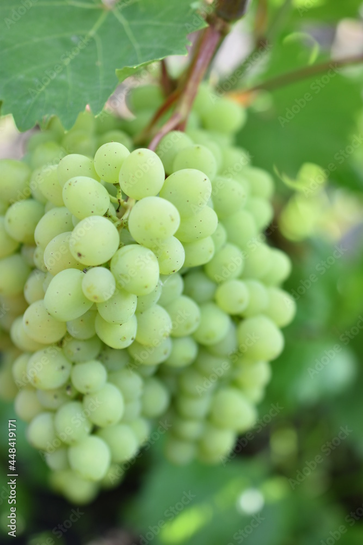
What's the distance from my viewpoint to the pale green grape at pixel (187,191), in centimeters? The depth is 24.3 centimeters.
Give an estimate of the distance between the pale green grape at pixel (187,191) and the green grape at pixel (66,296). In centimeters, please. My estimate is 5.3 centimeters.
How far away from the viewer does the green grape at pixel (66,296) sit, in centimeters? Around 23.9 centimeters.
